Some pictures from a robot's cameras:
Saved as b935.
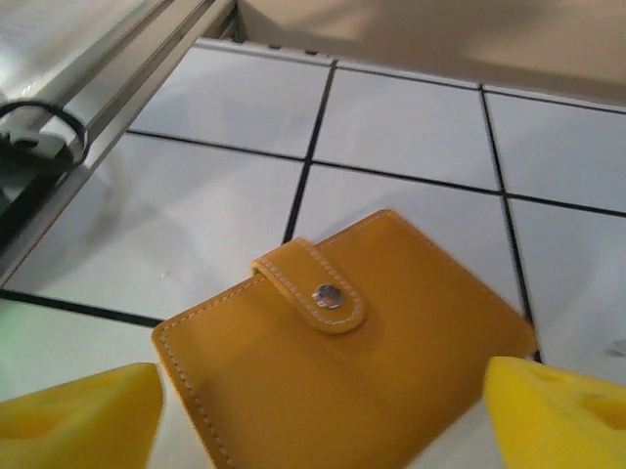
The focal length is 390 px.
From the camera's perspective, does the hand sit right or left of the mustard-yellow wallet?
left
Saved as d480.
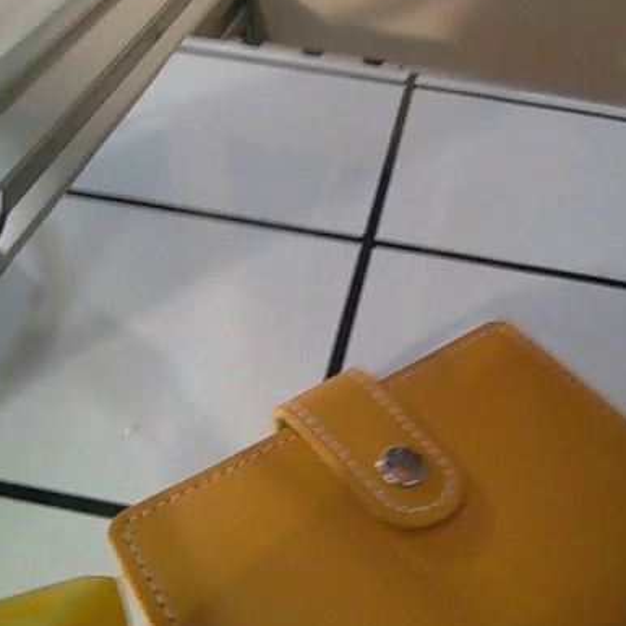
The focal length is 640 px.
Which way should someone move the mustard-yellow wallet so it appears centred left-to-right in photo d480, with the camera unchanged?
left
